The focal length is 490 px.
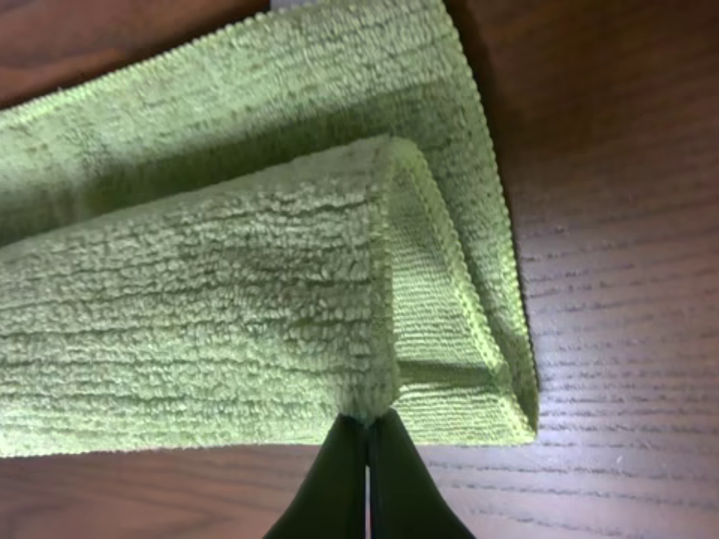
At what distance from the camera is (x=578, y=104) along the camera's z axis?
0.343 feet

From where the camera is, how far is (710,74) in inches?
3.71

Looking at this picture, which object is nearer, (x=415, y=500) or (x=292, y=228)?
(x=415, y=500)

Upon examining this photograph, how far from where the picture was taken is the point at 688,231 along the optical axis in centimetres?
10.6

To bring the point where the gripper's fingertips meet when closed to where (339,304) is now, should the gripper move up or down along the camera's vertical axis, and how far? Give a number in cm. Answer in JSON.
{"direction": "up", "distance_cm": 2.7}

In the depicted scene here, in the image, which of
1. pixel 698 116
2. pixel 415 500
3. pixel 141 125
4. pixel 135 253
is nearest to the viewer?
pixel 415 500

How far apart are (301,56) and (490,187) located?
5.5 cm

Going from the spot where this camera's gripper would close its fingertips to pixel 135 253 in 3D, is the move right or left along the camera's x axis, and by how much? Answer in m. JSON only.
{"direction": "left", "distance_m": 0.056}

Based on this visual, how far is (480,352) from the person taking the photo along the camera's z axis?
0.425ft

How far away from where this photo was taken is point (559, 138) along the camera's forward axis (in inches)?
4.27

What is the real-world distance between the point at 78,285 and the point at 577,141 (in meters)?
0.131

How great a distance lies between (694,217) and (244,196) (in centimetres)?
9.8

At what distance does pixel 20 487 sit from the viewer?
0.282 metres

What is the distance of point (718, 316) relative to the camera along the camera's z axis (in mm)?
111

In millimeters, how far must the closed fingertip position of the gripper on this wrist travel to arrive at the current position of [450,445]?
66

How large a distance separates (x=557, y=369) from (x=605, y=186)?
1.98 inches

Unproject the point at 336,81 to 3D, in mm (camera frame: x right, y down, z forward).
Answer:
(-6, -45, 116)

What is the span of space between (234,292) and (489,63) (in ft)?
0.251

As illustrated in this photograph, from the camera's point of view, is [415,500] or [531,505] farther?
[531,505]

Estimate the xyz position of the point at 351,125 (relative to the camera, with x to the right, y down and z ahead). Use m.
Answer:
(-0.002, -0.036, 0.120)

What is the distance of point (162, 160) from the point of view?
5.66 inches

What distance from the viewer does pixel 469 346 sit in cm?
12.9

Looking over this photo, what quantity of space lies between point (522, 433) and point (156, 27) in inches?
6.00

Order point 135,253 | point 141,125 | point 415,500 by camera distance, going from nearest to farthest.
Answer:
point 415,500 < point 135,253 < point 141,125

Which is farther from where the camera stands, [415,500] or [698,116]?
[698,116]

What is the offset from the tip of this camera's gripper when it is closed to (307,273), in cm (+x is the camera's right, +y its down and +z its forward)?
(-1.1, -3.4, 0.5)

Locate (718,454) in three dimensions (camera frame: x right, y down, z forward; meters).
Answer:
(0.092, 0.047, 0.123)
